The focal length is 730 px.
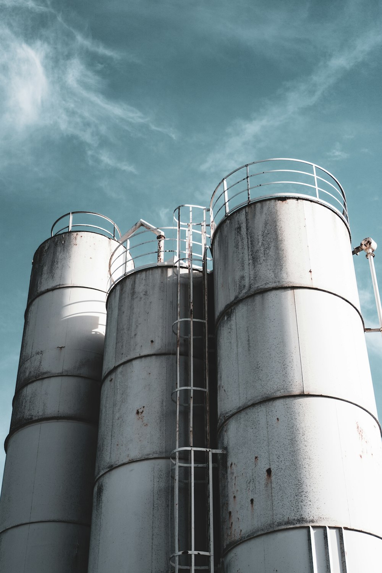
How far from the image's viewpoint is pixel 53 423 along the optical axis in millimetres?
17047

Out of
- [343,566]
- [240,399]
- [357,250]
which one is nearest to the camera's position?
[343,566]

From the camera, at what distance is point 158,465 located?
1377cm

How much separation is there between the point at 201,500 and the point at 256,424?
2.32 m

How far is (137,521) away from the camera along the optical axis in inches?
523

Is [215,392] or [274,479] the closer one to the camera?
[274,479]

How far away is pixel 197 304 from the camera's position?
51.6 ft

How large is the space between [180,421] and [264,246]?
373 centimetres

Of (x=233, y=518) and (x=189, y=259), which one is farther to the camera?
(x=189, y=259)

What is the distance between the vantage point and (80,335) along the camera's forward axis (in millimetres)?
18234

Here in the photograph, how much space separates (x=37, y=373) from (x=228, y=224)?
6532mm

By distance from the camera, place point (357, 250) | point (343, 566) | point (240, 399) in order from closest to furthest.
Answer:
point (343, 566), point (240, 399), point (357, 250)

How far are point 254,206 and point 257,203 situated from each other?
8 cm

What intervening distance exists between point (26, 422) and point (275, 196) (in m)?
8.11

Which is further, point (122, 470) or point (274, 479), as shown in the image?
point (122, 470)

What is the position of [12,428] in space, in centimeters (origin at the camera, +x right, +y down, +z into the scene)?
(-432, 343, 1775)

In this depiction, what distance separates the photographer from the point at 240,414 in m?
12.4

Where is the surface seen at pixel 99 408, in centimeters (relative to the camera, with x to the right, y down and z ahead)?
(-213, 284, 1708)

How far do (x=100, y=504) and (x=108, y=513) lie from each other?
418 mm

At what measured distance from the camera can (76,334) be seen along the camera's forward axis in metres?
18.2

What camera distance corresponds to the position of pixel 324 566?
1038 centimetres

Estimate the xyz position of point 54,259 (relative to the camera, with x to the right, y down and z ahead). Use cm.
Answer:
(-363, -73, 1945)

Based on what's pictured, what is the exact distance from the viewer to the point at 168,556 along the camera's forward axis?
42.4 ft
